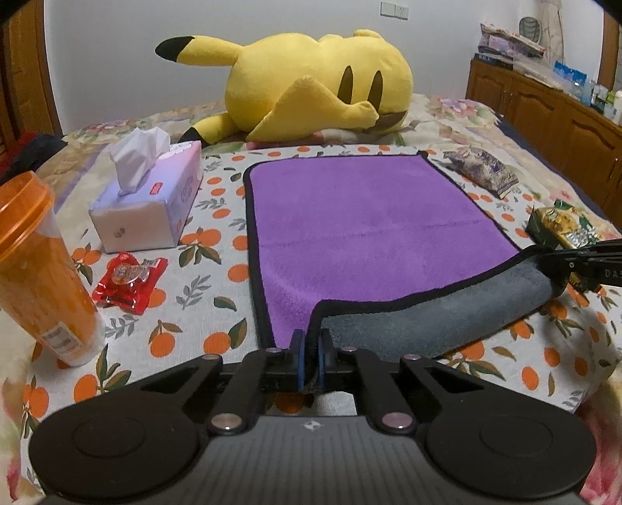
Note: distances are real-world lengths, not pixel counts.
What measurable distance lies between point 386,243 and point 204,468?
0.830 feet

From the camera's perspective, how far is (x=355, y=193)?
13.28 inches

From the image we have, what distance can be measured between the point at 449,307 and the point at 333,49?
0.53m

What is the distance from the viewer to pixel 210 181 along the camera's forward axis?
36.2 cm

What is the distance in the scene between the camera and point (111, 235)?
238 millimetres

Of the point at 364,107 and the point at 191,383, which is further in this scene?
the point at 364,107

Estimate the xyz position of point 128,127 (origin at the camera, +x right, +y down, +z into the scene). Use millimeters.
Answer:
(-503, -383, 597)

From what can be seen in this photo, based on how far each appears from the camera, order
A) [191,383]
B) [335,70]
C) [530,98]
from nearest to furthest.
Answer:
[191,383], [335,70], [530,98]

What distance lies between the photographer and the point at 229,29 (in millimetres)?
1042

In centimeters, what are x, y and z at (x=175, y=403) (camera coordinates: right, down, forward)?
(-3.6, 3.5, 6.3)

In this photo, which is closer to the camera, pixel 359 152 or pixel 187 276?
pixel 187 276

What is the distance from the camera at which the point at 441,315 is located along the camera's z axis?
191 millimetres

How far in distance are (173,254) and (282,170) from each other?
0.19 m

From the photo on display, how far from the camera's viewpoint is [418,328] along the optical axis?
0.18 metres

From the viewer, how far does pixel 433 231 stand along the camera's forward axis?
29.1 centimetres

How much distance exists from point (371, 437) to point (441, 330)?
0.495 ft

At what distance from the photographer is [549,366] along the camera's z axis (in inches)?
6.85

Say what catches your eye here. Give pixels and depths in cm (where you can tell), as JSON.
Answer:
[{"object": "orange cup", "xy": [42, 272]}, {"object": "yellow plush", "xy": [311, 89], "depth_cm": 38.7}, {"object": "purple towel", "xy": [369, 229], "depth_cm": 28.6}, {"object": "tissue box", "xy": [151, 197], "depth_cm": 22.8}, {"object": "red candy packet", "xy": [130, 281], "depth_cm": 21.1}]
